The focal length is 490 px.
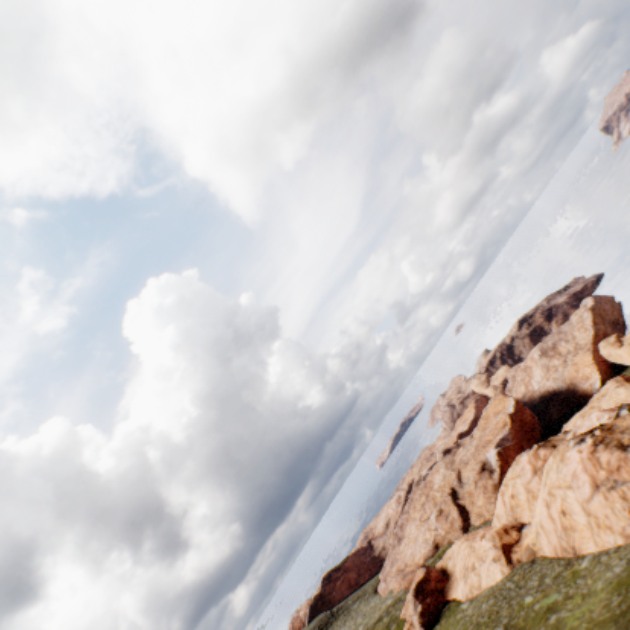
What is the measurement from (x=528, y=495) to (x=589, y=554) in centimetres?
1560

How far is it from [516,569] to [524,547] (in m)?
2.72

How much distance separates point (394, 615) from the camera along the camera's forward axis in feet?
178

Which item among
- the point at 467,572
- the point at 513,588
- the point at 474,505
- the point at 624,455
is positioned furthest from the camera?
the point at 474,505

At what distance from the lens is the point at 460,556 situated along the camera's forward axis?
1953 inches

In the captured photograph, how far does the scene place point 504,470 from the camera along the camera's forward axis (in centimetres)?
6242

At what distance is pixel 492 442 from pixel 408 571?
22.7 meters

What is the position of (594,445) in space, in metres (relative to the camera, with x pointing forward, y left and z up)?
(32.47, -19.37, -9.16)

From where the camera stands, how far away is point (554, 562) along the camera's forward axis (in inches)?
1331

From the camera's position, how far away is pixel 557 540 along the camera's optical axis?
34.1 m

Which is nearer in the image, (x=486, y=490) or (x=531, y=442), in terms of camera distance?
(x=486, y=490)

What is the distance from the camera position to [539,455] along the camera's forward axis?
47.3 meters

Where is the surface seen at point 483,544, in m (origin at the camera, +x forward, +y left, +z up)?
(43.88, -16.15, -22.03)

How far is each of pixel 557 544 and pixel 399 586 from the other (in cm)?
3677

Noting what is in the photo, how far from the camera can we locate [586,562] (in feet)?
99.3

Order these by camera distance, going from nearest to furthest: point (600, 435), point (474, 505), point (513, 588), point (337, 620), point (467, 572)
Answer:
1. point (600, 435)
2. point (513, 588)
3. point (467, 572)
4. point (474, 505)
5. point (337, 620)

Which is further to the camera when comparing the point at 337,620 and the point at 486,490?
the point at 337,620

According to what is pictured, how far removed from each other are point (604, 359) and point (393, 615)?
166 feet

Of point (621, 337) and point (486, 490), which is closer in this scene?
point (486, 490)

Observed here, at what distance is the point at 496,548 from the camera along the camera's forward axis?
41772 millimetres

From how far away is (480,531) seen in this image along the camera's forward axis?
51.9 metres

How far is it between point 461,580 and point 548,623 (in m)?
19.5

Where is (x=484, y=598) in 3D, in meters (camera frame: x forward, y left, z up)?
(37.66, -14.19, -23.70)
